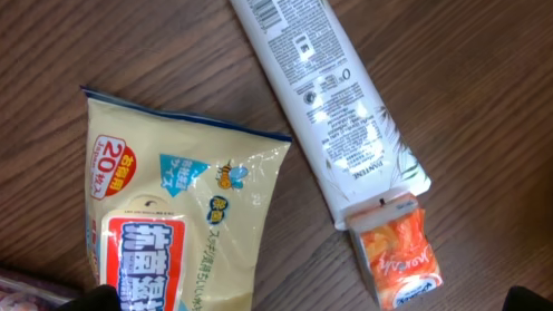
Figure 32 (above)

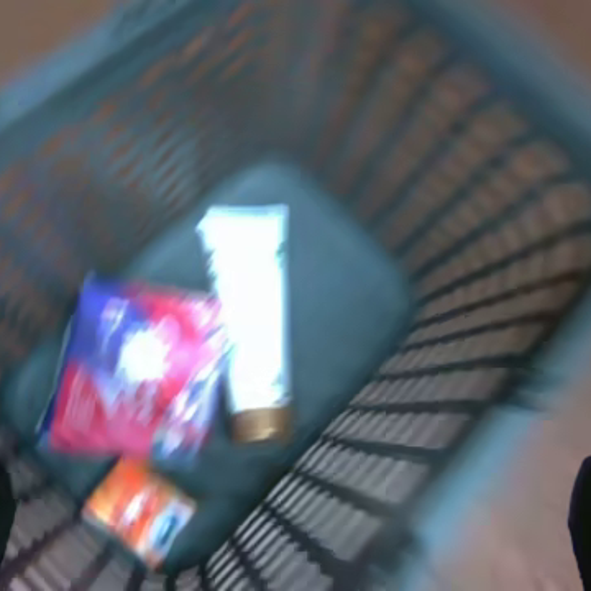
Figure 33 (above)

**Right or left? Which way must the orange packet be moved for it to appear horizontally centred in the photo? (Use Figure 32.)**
Left.

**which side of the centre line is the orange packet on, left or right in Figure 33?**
Left.

